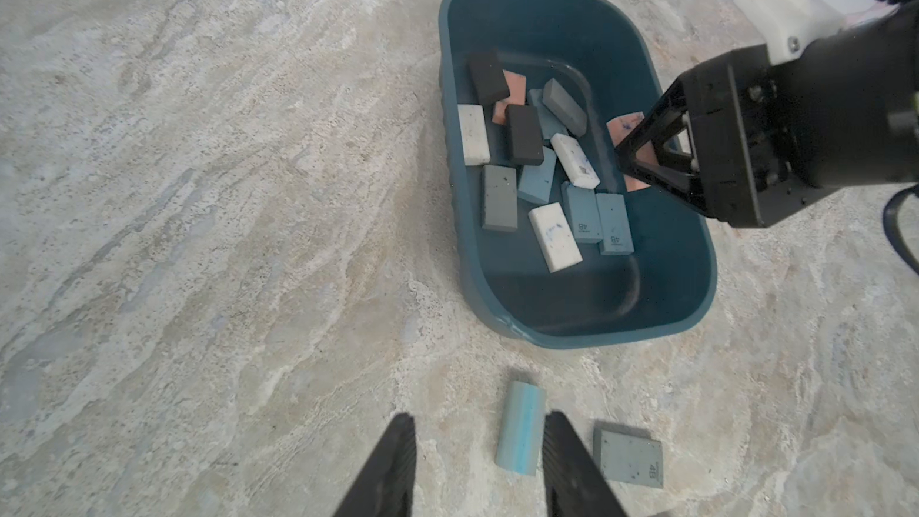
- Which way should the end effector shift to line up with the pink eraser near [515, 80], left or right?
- Right
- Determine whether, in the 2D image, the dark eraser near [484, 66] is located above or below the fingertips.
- Above
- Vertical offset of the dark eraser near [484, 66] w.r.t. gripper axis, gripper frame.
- Up: 3.6 centimetres
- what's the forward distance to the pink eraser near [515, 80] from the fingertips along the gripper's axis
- 26.9 centimetres
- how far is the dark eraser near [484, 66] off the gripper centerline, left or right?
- Right: 0.2 centimetres
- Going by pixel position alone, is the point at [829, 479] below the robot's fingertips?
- Yes
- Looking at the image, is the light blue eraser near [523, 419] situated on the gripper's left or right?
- Right
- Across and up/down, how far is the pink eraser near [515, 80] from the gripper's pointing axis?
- Right: 2.7 centimetres, up: 2.5 centimetres
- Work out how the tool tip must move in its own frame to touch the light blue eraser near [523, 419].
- Right: 2.4 centimetres, down: 12.3 centimetres, forward: 9.1 centimetres
